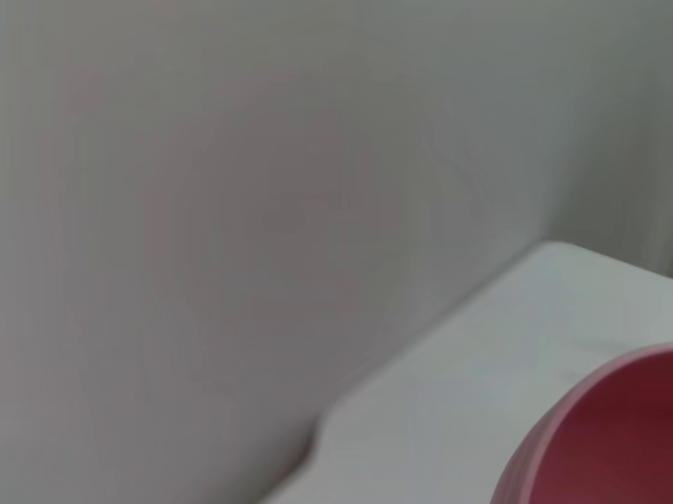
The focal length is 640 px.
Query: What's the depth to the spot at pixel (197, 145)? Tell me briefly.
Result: The camera sees the spot at pixel (197, 145) at a depth of 31.2 cm.
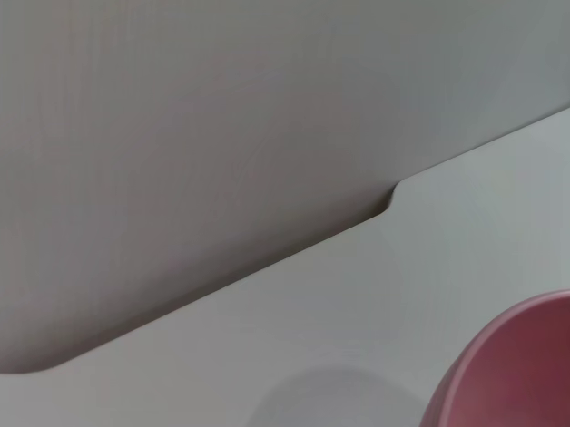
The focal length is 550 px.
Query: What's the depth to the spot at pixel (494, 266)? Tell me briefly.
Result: The camera sees the spot at pixel (494, 266) at a depth of 47.3 cm.
